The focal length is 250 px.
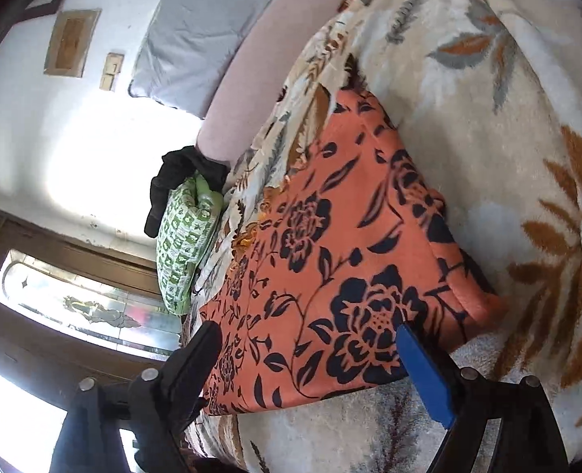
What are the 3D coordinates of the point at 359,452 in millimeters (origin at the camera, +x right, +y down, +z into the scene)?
(43, 142, 114)

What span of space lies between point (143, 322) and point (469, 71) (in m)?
1.553

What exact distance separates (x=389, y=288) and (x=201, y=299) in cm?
74.6

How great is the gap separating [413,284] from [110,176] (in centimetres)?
140.5

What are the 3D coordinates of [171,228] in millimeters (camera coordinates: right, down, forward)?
(-388, -32, 747)

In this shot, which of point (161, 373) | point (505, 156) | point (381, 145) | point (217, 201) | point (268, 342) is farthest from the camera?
point (217, 201)

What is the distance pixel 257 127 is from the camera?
64.0 cm

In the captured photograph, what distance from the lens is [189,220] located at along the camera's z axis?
70.9cm

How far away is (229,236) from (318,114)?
0.358m

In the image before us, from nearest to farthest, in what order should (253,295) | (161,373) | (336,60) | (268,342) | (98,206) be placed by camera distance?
1. (161,373)
2. (268,342)
3. (253,295)
4. (336,60)
5. (98,206)

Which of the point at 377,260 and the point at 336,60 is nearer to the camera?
the point at 377,260

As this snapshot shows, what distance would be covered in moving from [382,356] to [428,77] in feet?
0.701

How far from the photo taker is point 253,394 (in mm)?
202

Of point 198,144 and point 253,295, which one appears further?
point 198,144

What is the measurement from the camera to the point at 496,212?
9.1 centimetres

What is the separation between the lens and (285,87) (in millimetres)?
545

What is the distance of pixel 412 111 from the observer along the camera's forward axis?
0.554 feet

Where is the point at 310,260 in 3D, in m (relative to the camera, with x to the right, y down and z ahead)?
(0.016, 0.019, 0.196)

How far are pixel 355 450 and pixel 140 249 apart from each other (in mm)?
1627

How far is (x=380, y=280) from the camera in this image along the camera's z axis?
5.10 inches

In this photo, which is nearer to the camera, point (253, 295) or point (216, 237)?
point (253, 295)

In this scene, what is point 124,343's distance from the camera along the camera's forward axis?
1028 mm

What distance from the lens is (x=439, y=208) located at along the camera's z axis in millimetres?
119
